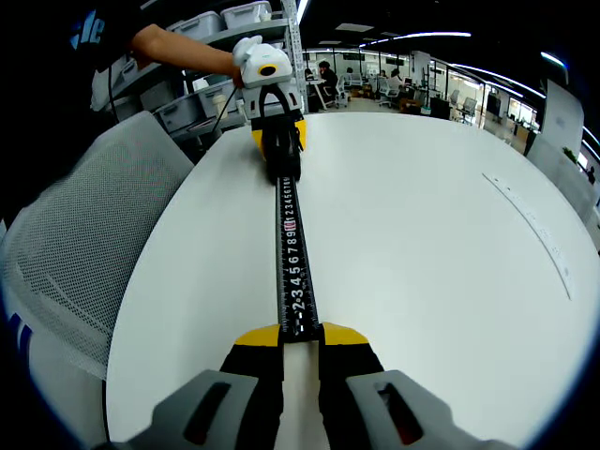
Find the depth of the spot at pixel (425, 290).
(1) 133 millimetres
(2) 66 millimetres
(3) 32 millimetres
1
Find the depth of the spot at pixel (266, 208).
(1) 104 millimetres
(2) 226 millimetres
2
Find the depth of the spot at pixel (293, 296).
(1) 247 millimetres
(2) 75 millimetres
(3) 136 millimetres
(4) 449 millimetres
3
